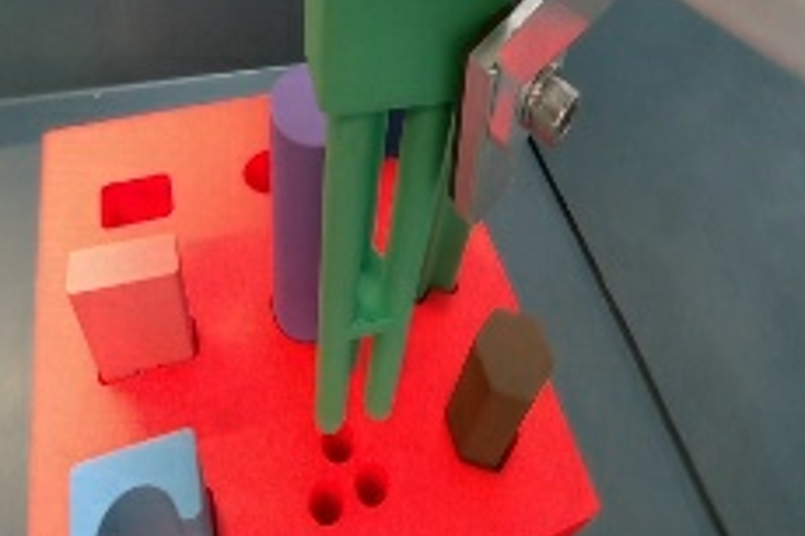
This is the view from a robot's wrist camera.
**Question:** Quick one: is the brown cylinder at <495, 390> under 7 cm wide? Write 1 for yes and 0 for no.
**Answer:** 1

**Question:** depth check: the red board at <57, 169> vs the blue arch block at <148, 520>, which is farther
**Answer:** I think the red board.

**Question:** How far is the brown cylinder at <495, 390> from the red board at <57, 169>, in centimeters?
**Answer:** About 24.3 cm, straight-line.

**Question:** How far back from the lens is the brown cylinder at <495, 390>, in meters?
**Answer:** Maybe 0.210 m.

